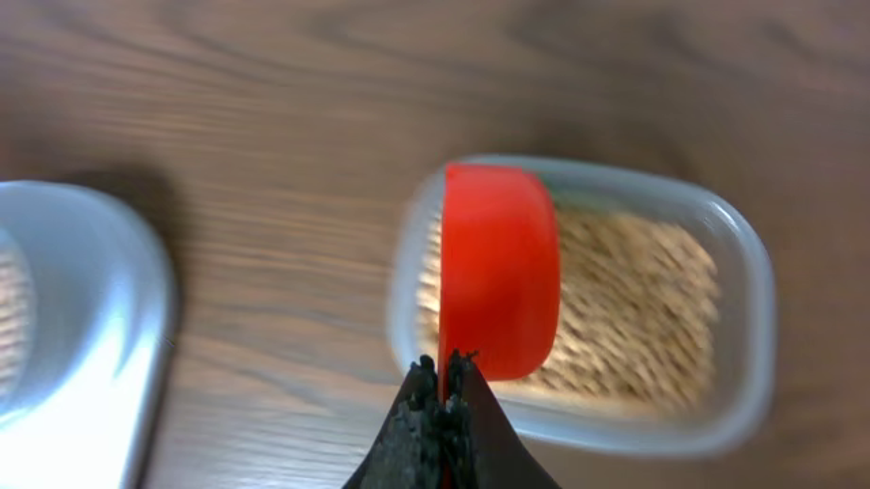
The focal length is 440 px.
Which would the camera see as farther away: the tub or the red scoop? tub
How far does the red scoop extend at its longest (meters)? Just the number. 0.057
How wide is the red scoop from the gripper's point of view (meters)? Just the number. 0.030
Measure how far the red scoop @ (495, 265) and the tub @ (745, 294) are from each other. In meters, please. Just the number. 0.155
